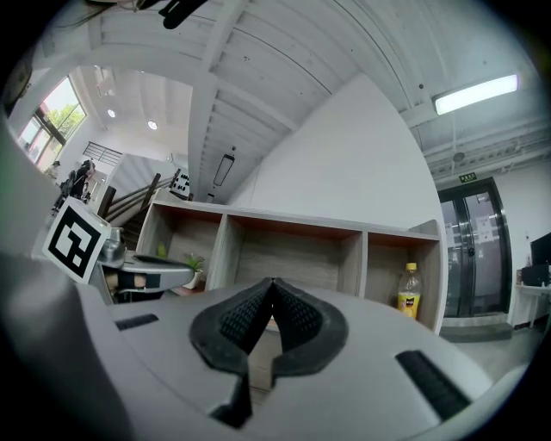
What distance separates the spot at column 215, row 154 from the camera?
Roughly 2.408 meters.
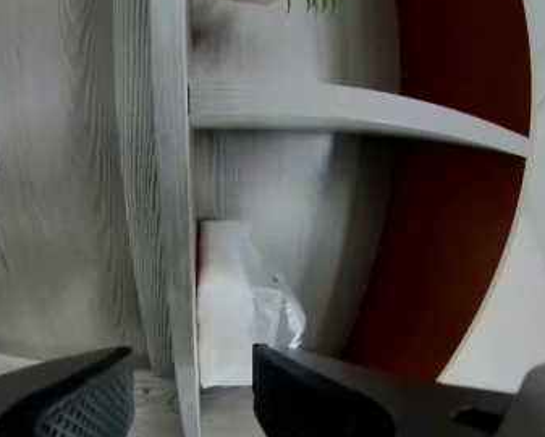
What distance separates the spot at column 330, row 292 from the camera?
Roughly 0.295 meters.
